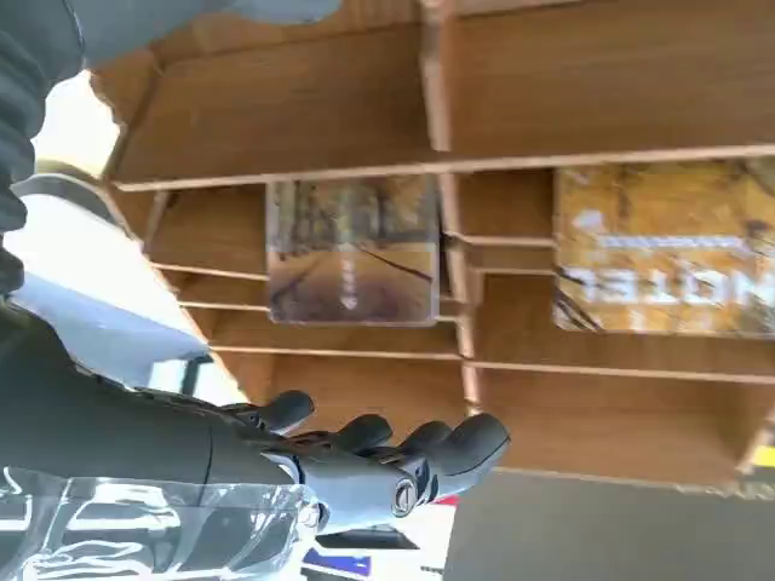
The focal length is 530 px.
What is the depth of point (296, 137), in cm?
14.9
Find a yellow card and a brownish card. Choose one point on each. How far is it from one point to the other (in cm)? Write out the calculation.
Yellow card: at (676, 247), depth ≈ 13.4 cm
Brownish card: at (351, 247), depth ≈ 16.4 cm
Difference in the image plane ≈ 8.5 cm
Depth difference = 16.4 − 13.4 = 3.0 cm
Straight-line distance = √(difference in the image plane² + depth difference²) = √(8.5² + 3.0²) = 9.0 cm
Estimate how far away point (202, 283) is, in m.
0.196
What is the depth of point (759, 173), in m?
0.130
